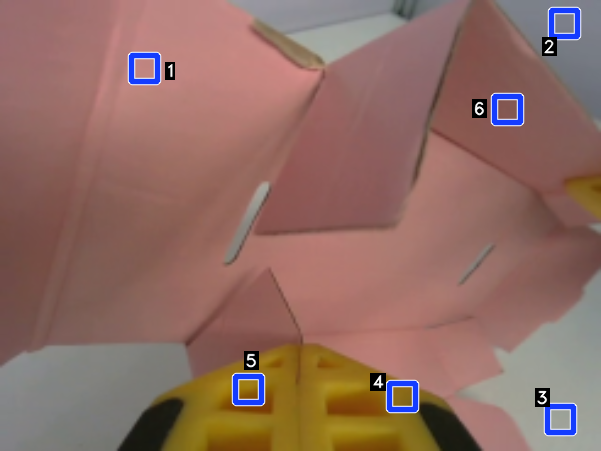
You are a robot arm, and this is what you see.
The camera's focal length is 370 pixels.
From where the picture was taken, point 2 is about 507 millimeters away.
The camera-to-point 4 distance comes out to 65 millimeters.
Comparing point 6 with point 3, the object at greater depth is point 3.
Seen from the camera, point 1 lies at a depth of 74 millimeters.
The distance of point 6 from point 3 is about 225 millimeters.
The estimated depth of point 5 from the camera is 71 millimeters.
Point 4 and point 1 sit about 80 millimeters from each other.
